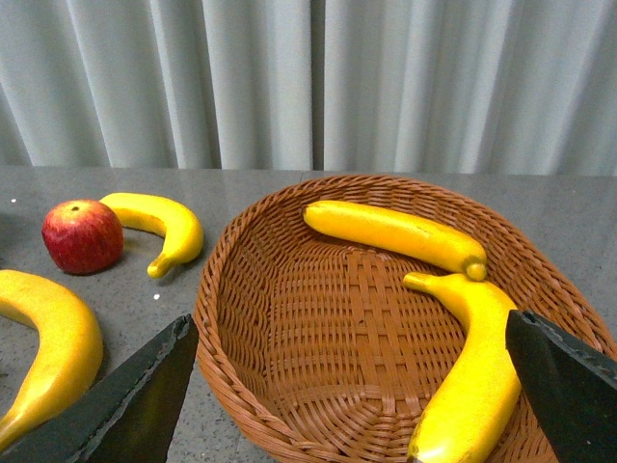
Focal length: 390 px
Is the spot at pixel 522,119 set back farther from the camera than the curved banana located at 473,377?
Yes
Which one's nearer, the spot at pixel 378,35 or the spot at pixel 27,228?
The spot at pixel 27,228
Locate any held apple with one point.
Can't see any held apple
